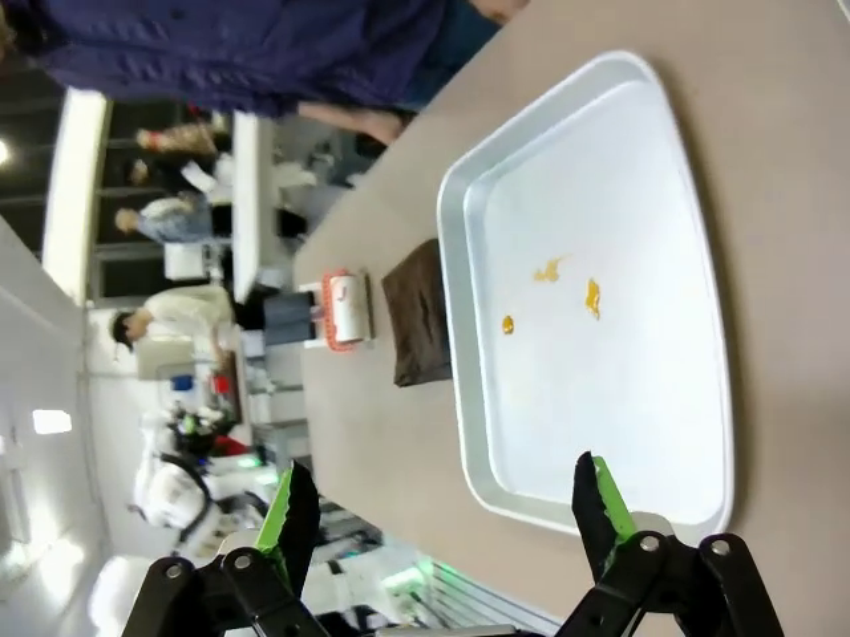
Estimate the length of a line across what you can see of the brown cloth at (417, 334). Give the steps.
Physical span ~ 16.8 cm
Endpoints: (409, 255), (423, 383)
Span in pixels = sqrt((423 - 409)**2 + (383 - 255)**2) = 129 px
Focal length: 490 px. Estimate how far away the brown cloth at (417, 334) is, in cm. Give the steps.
Depth = focal length * physical span / span in pixels = 490 * 16.8 / 129 = 63.8 cm
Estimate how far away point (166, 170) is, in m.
3.621
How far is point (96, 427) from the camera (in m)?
4.439
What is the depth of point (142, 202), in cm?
499.6
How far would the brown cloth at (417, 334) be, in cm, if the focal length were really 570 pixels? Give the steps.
Depth = focal length * physical span / span in pixels = 570 * 16.8 / 129 = 74.2 cm
